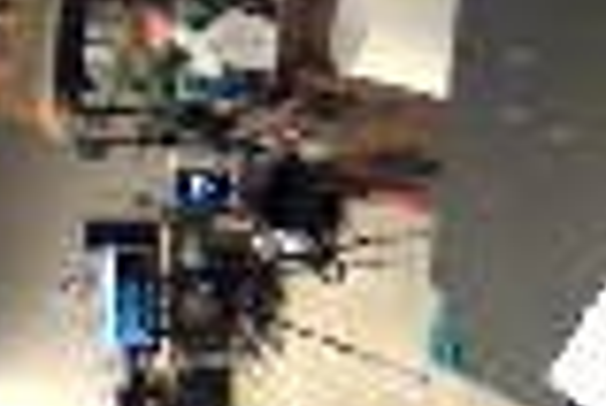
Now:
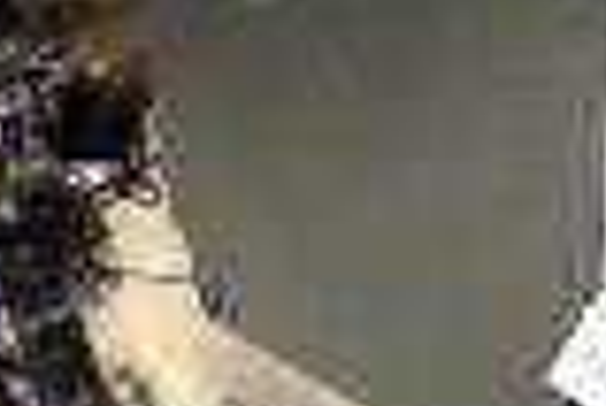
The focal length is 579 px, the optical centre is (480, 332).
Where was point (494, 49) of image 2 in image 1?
out of view
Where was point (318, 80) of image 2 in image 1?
[595, 197]
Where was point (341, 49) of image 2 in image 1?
out of view
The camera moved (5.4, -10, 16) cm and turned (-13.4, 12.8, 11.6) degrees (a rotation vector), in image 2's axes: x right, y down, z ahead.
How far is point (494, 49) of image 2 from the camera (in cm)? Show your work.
Same point in image 1: out of view, so can't triangulate
Depth by eye ≈ 24.7 cm
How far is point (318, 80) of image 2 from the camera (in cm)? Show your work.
Same point in image 1: (595, 197)
Lens distortion: too large to triangulate
Depth by eye ≈ 33.4 cm
